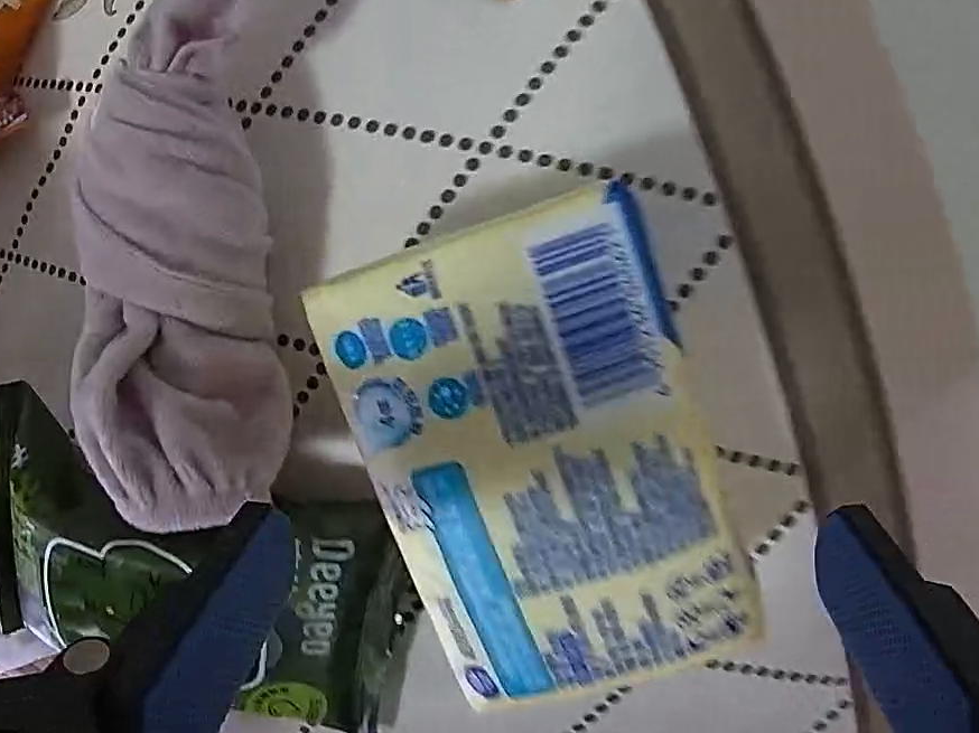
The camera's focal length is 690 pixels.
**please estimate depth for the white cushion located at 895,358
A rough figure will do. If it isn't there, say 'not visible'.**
not visible

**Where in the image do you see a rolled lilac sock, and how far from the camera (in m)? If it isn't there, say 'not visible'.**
177,287, 0.13 m

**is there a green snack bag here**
Yes

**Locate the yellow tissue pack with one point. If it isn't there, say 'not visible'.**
535,421

